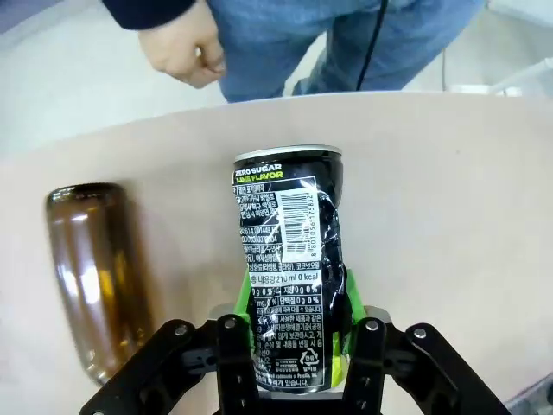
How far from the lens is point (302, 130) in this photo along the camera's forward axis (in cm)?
19.4

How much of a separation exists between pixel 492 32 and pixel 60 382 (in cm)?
173.7

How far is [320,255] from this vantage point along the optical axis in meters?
0.127

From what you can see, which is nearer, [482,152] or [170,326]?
[170,326]

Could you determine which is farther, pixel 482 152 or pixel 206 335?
pixel 482 152

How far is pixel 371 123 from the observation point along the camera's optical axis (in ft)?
0.644

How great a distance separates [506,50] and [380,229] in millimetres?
1503

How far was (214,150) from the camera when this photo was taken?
19.1cm

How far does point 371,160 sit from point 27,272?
0.870 ft

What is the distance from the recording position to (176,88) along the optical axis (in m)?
0.972

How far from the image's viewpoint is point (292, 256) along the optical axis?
12.9cm

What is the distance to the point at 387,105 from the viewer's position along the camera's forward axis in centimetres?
19.7

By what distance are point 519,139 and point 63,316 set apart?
38.8 centimetres

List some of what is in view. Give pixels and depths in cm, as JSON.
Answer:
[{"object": "black-and-silver can", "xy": [293, 251], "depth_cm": 12.9}]

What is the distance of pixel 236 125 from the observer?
0.630ft

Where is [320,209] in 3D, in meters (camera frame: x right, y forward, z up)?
(0.018, 0.127, 0.001)

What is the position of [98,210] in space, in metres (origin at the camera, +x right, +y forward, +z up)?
(-0.092, 0.145, 0.001)

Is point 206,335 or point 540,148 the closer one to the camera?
point 206,335
